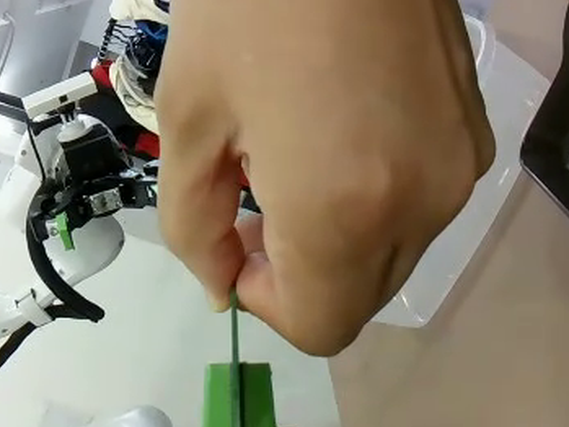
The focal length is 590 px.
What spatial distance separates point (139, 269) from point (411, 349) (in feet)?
4.48

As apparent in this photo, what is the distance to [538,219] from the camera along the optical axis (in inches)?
19.44

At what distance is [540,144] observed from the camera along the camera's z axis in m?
0.44

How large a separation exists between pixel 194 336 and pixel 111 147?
57.80 inches

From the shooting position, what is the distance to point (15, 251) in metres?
1.80

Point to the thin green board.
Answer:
[233, 351]

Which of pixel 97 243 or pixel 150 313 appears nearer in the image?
pixel 97 243

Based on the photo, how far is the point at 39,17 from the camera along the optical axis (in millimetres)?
4471

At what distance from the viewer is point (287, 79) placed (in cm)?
13.9

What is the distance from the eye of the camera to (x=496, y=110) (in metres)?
0.50

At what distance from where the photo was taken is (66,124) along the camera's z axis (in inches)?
23.00

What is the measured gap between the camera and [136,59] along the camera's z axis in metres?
1.75

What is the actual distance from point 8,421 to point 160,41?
159.8 centimetres

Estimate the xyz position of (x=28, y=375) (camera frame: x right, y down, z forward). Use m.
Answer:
(-0.955, 0.609, 2.004)

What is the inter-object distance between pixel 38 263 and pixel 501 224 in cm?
48.2

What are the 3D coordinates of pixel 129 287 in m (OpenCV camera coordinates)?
(-0.506, 0.243, 1.872)

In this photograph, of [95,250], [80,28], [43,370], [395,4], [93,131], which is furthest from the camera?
[80,28]

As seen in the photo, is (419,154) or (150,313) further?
(150,313)
